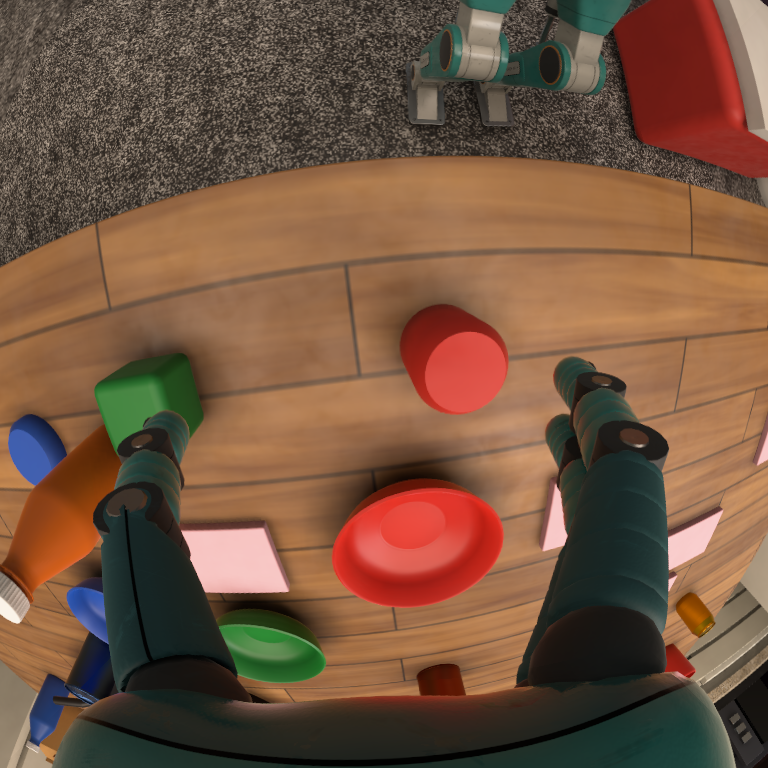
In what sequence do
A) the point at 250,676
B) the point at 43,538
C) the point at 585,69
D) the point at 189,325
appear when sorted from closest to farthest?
the point at 43,538
the point at 189,325
the point at 250,676
the point at 585,69

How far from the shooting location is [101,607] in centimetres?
33.0

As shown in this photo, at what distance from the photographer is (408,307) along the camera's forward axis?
25.5 centimetres

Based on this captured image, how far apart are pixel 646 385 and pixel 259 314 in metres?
0.34

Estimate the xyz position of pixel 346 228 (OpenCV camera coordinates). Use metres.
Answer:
(-0.025, -0.102, 0.233)

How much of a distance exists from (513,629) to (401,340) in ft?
1.39

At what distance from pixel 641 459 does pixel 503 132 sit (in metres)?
1.13

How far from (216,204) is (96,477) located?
0.677 ft

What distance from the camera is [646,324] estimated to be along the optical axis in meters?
0.28

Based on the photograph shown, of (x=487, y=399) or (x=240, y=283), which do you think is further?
(x=240, y=283)

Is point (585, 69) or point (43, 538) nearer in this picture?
point (43, 538)

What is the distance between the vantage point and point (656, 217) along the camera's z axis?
9.57 inches

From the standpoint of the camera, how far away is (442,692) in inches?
15.13

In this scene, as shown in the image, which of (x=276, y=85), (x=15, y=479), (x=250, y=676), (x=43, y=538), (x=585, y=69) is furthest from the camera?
(x=276, y=85)

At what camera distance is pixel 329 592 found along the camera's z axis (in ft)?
1.14

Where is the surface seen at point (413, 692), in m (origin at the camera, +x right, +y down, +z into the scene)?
(0.047, 0.490, 0.461)

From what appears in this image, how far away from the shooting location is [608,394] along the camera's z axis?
9.0 centimetres

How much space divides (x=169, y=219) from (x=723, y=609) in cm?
258.0

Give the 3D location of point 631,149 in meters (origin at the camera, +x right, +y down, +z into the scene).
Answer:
(0.823, -0.780, 0.899)

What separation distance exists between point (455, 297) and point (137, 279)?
23.1 cm

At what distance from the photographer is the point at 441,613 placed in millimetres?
379

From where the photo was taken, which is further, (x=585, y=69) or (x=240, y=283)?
(x=585, y=69)

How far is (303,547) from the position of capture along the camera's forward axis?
322mm
